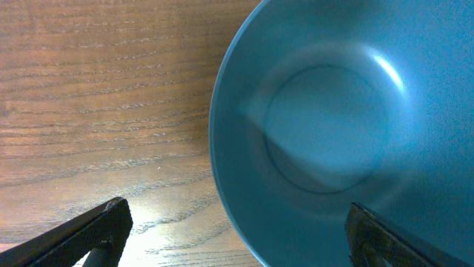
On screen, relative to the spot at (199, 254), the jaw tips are higher.
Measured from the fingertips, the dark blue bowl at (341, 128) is 119 mm away.
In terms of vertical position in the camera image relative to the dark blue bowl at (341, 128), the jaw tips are further down.
